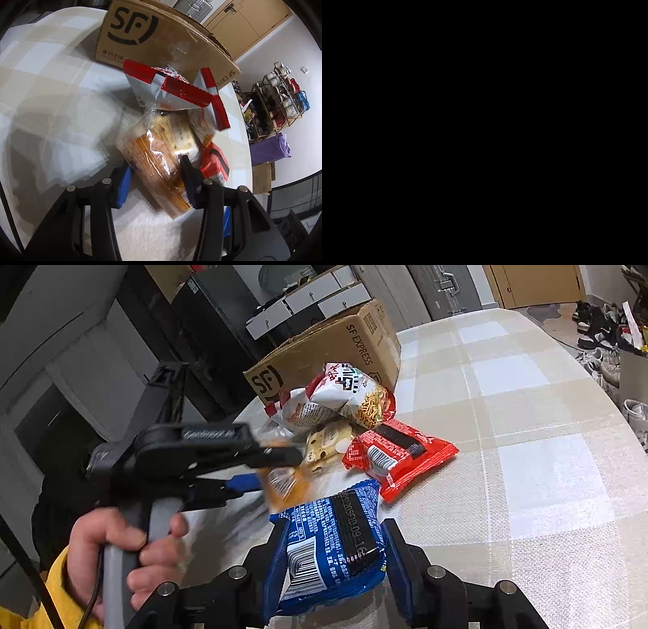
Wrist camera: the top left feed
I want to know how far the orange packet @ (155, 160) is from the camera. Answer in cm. Around 11 centimetres
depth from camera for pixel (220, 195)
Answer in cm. Around 6 centimetres
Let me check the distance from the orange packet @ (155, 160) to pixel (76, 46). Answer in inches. Around 10 inches
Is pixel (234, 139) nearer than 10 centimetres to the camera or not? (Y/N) N
